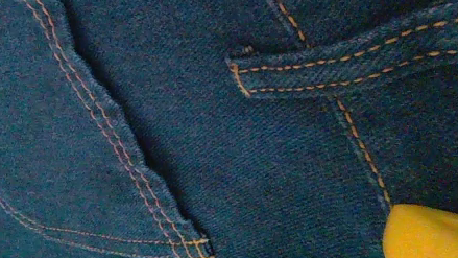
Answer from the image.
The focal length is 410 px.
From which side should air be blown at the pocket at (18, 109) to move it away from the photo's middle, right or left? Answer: Right
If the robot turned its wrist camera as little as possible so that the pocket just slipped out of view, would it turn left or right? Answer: Right
